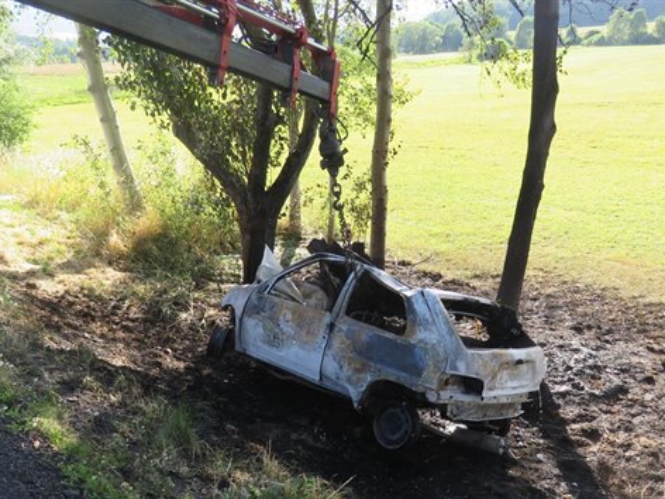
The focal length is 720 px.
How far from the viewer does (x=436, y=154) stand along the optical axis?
3166 centimetres

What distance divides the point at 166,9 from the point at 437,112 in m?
41.5

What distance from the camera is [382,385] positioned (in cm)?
660

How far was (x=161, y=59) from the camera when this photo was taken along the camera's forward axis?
32.7ft

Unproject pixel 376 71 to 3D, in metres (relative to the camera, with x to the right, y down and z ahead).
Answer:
(0.78, -3.15, 12.82)

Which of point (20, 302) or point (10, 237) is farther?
point (10, 237)

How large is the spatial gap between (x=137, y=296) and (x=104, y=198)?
13.6ft

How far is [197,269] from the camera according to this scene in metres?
12.1

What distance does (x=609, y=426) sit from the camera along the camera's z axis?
25.2ft

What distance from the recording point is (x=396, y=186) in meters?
24.5

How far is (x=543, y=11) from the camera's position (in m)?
8.06

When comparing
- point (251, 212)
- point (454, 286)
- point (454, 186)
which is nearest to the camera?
point (251, 212)

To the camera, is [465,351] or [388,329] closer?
[465,351]

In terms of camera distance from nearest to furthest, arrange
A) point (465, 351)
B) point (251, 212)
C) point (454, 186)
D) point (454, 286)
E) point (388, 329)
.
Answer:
point (465, 351) < point (388, 329) < point (251, 212) < point (454, 286) < point (454, 186)

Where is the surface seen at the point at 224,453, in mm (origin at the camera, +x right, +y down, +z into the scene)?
(-816, 1540, 5426)

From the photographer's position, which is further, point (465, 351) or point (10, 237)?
point (10, 237)

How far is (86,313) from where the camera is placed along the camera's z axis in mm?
9263

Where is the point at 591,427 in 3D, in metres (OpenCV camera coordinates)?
(2.68, 1.85, 7.63)

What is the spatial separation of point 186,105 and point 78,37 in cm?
455

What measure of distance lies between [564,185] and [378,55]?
14341 millimetres

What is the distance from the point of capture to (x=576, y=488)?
252 inches

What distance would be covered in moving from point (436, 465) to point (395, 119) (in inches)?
1417

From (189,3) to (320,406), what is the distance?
14.1ft
